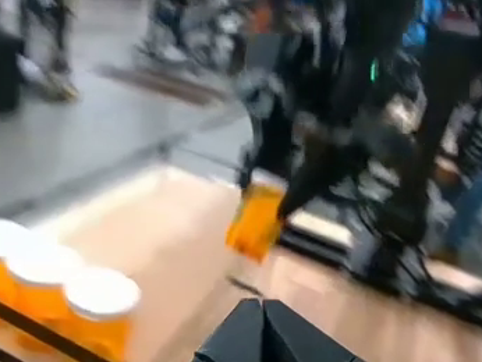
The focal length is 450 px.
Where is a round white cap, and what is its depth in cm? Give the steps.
Pixel: (43, 265)
Edge pixels: (6, 263), (81, 263)
Span in pixels = 81 - 6 = 75 px
Actual span ~ 4.7 cm
Depth = focal length * actual span / span in pixels = 450 * 4.7 / 75 = 28.2 cm
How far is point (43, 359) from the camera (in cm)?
30.7
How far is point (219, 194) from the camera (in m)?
0.626
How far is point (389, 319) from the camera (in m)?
0.714
